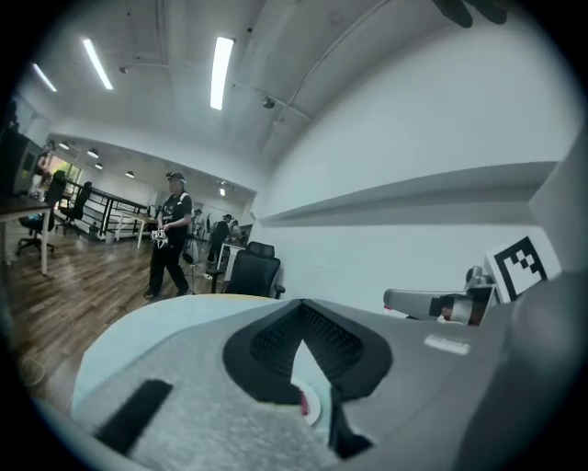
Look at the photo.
The office chair located at column 252, row 273: more than 2 meters from the lens or not? Write 1 for yes and 0 for no. -> 0
Next: depth of the spot at pixel column 236, row 163 minus depth of the spot at pixel column 341, row 229. Give it in m. A rough figure will do. -> ~1.3 meters
The spot at pixel column 397, row 264 closer than the spot at pixel column 176, row 272? Write 1 for yes and 0 for no. -> 1
Given 2 meters, is the spot at pixel column 270, row 157 nearer the camera than that? Write 1 for yes and 0 for no. -> 0
Give me the range from the camera to the spot at pixel column 258, row 177. Give it in m. A rough figure will do. -> ~2.5 meters
Give me the depth of the spot at pixel column 296, row 234. Give it in m. A rough figure will do. -> ~1.4 meters
Between the spot at pixel column 296, row 234 and the office chair located at column 252, row 273, how far is it (m)? A rough figure will do. -> ~0.6 meters
